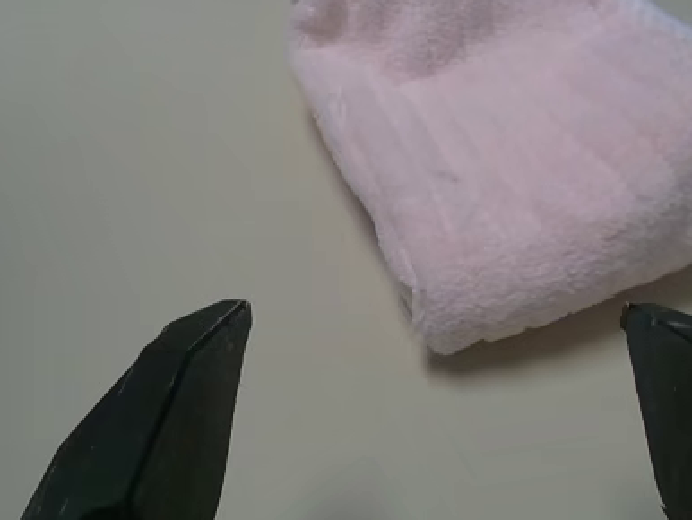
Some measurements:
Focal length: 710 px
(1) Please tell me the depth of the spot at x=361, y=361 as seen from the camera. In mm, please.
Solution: 203 millimeters
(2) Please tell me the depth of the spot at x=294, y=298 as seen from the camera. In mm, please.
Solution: 217 millimeters
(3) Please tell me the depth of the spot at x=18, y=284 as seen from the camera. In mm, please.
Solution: 219 millimeters
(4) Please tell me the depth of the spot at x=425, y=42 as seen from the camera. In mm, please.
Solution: 246 millimeters
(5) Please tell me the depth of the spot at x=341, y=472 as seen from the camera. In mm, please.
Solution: 180 millimeters
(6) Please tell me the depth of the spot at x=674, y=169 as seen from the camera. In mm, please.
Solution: 193 millimeters
